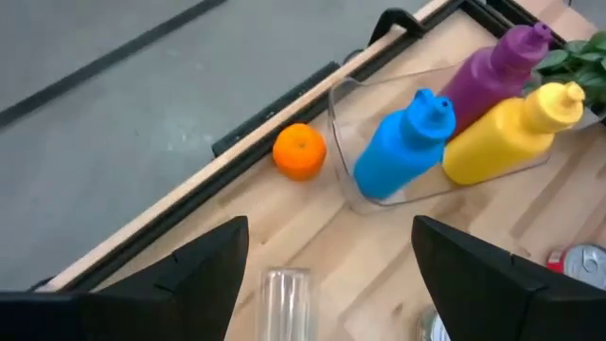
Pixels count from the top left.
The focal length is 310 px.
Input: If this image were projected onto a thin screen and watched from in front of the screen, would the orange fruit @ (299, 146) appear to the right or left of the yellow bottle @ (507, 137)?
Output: Left.
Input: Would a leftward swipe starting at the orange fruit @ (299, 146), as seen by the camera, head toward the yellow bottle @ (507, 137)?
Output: No.
